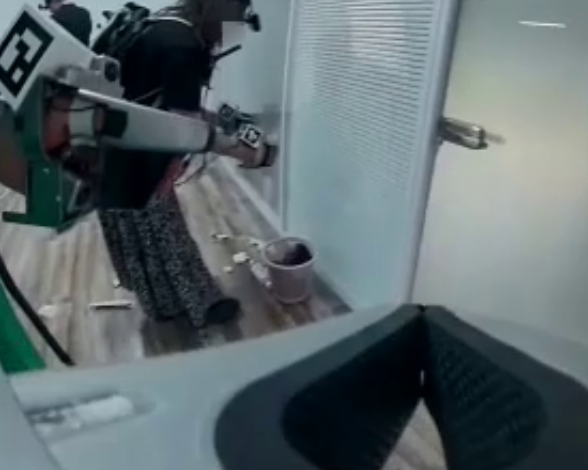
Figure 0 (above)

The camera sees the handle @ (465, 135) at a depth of 79.5 centimeters.
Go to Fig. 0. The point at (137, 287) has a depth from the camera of 147.9 centimeters.
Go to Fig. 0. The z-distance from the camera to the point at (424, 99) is 87.0 centimeters.
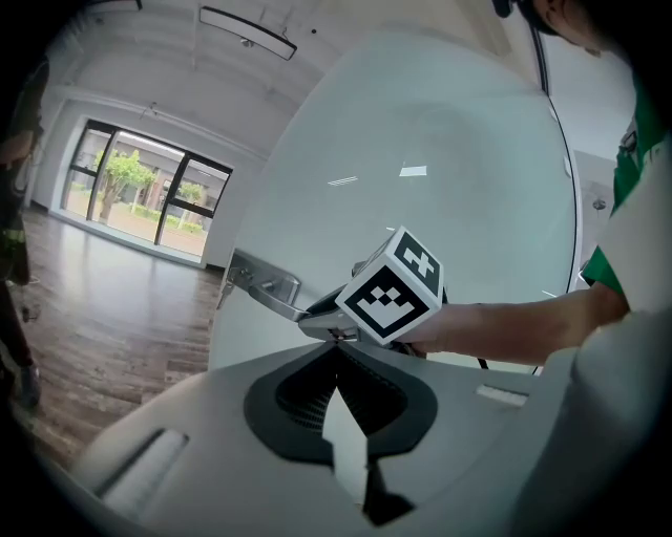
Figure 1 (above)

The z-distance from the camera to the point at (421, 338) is 13.9 centimeters.
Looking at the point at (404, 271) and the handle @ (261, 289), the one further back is the handle @ (261, 289).
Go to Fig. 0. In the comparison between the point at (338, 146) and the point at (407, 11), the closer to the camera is the point at (407, 11).
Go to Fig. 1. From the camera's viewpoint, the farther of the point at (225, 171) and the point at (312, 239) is the point at (225, 171).
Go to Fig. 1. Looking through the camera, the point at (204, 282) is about 178.9 centimeters away.
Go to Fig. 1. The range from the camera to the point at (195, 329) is 106.3 centimeters.
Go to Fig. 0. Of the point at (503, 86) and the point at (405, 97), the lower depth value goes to the point at (503, 86).
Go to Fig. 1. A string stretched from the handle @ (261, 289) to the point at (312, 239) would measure 13.1 centimeters.
